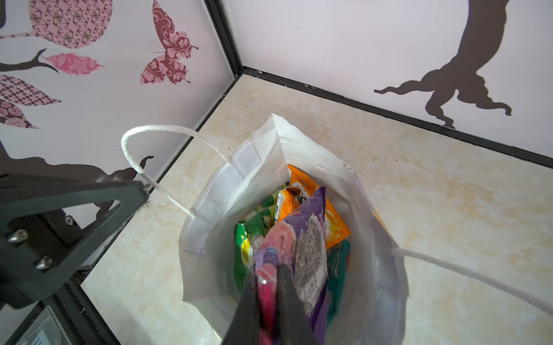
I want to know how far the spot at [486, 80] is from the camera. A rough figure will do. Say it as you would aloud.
Three hundred seventy-four millimetres.
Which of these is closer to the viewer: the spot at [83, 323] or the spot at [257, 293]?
The spot at [257, 293].
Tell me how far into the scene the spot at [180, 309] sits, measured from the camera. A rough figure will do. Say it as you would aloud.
Three hundred ninety-six millimetres.
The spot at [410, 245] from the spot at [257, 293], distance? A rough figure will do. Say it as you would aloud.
Four hundred twelve millimetres.
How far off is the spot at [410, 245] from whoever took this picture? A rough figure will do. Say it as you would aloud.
Three hundred sixty-six millimetres.
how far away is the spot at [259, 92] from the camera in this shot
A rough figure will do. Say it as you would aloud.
Six hundred sixteen millimetres.
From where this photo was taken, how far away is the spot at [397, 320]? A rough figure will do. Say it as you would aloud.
One hundred forty-six millimetres.
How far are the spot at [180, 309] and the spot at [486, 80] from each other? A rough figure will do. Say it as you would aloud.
Seven hundred forty millimetres.
